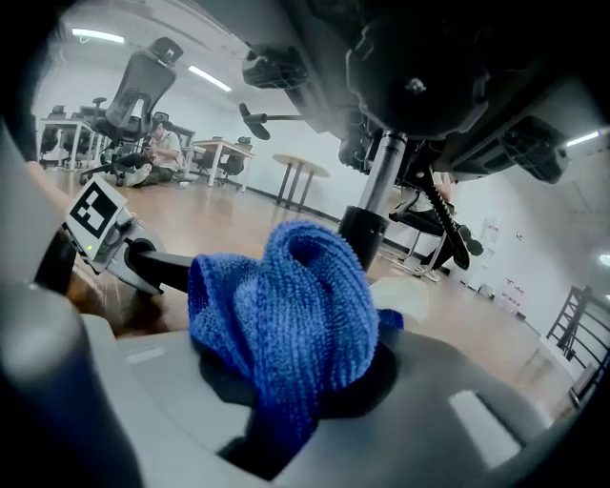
### Depth estimate for the spot at [209, 126], please.
300.8 centimetres

### Need depth of the spot at [415, 167] from the camera.
16.5 centimetres

### is the camera less than 3 centimetres away from the blue cloth located at [287, 306]
no

### depth from camera for the spot at [319, 172]
221.0 centimetres

### The spot at [364, 136] is how far from the camera?
19.4 centimetres

### How far is the spot at [172, 230] from me, looking through this camera?
46.4 centimetres

